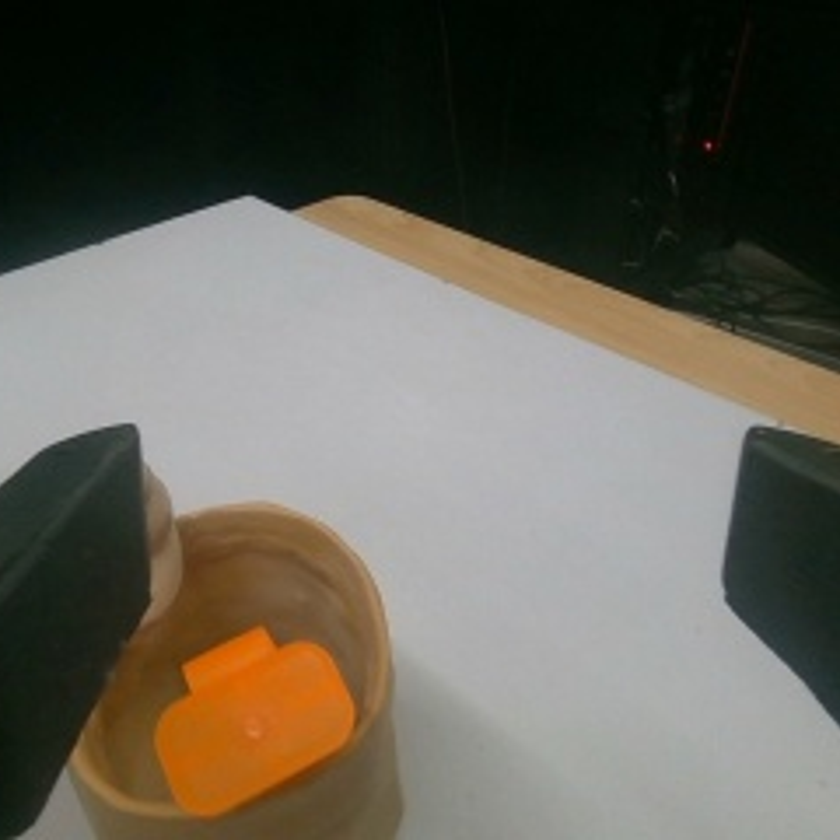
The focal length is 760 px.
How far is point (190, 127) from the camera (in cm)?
120.2
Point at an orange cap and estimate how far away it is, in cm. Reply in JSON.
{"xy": [257, 726], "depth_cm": 10.1}
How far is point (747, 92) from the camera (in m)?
1.780
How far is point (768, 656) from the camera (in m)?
0.242
